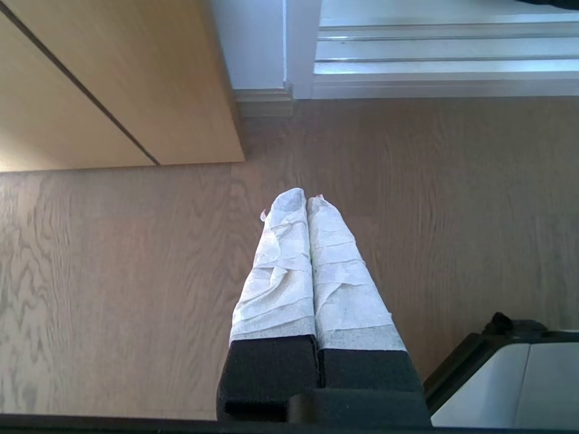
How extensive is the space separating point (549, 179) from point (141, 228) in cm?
73.5

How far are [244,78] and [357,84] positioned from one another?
0.207 metres

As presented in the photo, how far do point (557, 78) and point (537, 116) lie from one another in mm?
70

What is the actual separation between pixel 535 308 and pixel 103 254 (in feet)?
2.452

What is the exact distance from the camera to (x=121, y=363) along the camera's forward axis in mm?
647

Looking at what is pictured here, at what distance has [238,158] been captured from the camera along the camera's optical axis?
0.691 meters

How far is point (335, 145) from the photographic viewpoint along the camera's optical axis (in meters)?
0.737

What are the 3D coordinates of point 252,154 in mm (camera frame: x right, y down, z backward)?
(-70, -115, -728)

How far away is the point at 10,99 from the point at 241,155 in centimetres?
34.0

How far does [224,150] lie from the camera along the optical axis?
0.653m

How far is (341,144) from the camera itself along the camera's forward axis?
0.738m

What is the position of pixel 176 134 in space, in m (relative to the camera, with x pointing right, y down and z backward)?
(-0.168, -0.121, -0.574)

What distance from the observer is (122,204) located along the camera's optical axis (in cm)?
69.5

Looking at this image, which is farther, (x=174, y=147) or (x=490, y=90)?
(x=490, y=90)

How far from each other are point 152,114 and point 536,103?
2.260 feet

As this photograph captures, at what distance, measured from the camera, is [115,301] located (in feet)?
2.162

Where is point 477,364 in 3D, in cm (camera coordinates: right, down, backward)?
(19.9, 15.7, -43.0)

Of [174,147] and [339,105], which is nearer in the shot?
[174,147]

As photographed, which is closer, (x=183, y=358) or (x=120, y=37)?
(x=120, y=37)

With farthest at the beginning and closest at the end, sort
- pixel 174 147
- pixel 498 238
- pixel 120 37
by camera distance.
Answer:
pixel 498 238 → pixel 174 147 → pixel 120 37

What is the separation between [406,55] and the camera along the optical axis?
0.695m

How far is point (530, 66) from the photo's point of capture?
694 mm

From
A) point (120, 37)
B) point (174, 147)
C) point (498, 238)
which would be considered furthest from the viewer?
point (498, 238)
